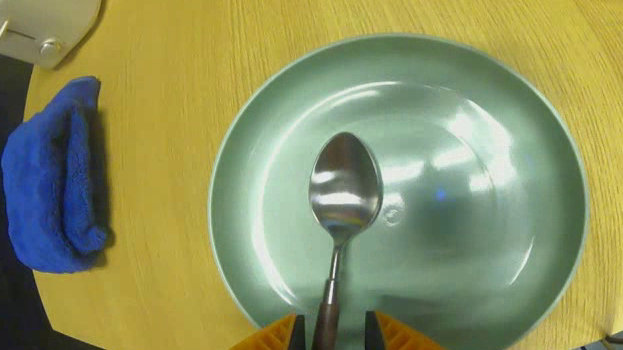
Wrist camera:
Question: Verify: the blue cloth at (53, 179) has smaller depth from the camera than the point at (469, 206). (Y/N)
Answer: N

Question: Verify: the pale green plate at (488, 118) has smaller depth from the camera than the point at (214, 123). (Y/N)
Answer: Y

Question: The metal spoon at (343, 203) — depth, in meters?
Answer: 0.171 m

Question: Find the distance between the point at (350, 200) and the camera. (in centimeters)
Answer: 17.0 cm

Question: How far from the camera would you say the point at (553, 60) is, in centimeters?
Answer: 15.5 cm

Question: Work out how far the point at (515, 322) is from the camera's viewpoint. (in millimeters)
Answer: 126 mm

